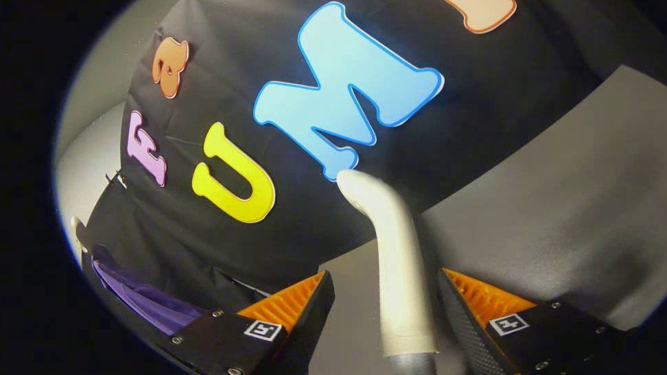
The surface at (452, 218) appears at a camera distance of 0.21 m.
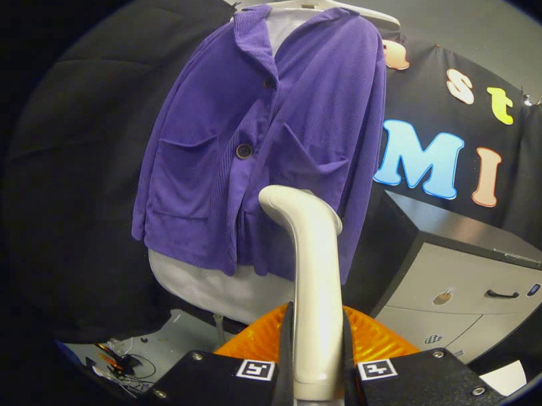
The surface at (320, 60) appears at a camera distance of 0.25 m.
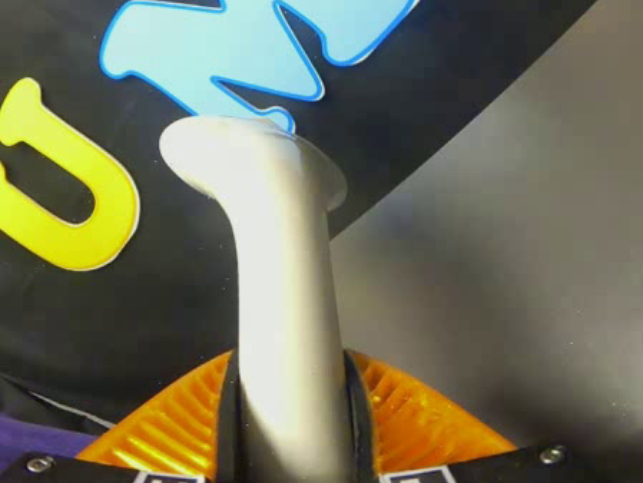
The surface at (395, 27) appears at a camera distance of 0.49 m.
